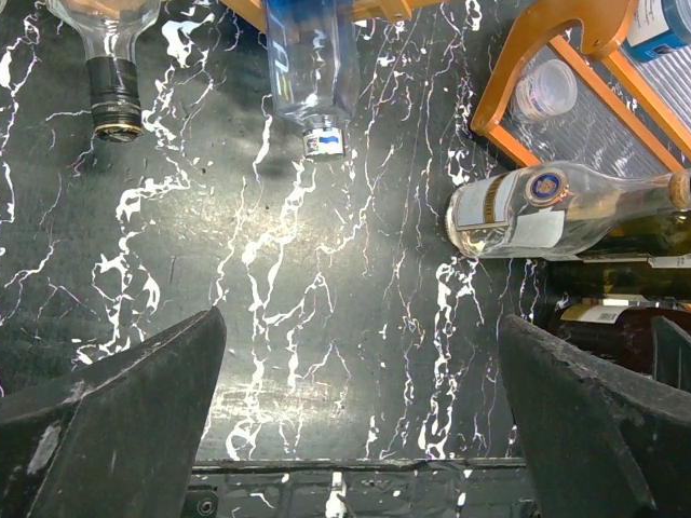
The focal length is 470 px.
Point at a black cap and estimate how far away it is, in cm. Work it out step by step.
Location: (111, 70)
Edge pixels: (110, 57), (119, 142)
Span in the image = √((119 - 110)² + (142 - 57)²) = 85 px
Physical span ≈ 5.1 cm
Distance from the camera = focal length × physical span / span in the image = 470 × 5.1 / 85 = 28.2 cm
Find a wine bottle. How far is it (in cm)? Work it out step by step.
Location: (540, 210)
Edge pixels: (585, 166), (585, 248)
Span in the image = 248 - 166 = 82 px
Physical span ≈ 7.4 cm
Distance from the camera = focal length × physical span / span in the image = 470 × 7.4 / 82 = 42.4 cm
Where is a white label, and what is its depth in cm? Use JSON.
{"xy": [648, 24], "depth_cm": 41.5}
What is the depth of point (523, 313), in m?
0.581
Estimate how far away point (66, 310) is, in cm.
35.6
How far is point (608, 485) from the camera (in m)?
0.082
